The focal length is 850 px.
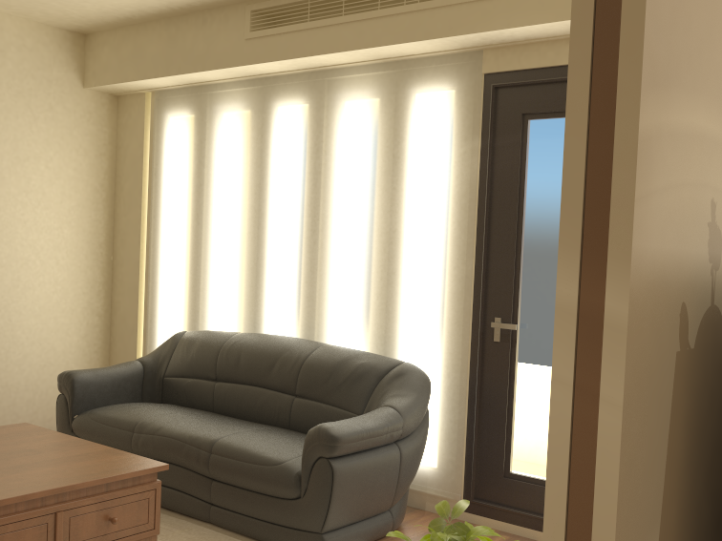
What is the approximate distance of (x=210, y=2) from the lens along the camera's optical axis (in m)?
5.42

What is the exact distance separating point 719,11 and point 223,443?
11.6 feet

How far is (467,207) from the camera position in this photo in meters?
4.65

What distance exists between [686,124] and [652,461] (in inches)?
20.5

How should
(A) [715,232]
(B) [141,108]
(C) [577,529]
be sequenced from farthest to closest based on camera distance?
(B) [141,108] > (A) [715,232] > (C) [577,529]

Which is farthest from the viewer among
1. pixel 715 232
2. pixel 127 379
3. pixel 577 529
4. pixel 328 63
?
pixel 127 379

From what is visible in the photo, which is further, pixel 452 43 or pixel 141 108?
pixel 141 108

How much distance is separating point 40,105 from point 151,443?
9.40 ft

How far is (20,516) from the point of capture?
327 cm

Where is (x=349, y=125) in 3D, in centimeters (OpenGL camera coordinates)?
(-7, 88, -519)

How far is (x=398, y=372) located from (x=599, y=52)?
3.51m

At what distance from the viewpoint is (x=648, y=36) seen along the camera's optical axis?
1162mm

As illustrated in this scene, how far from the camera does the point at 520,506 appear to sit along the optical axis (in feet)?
14.7

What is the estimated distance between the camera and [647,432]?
1239mm

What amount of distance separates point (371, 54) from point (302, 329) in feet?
5.76

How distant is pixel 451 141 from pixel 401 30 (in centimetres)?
66

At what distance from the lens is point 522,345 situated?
4509mm

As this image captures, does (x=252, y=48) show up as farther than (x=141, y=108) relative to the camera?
No

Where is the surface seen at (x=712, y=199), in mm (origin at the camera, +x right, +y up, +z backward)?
(598, 120, -1427)

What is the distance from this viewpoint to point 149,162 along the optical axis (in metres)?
6.44

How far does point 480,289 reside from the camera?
182 inches

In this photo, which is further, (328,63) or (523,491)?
(328,63)

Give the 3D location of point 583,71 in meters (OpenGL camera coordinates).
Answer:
(0.32, 0.28, -1.20)
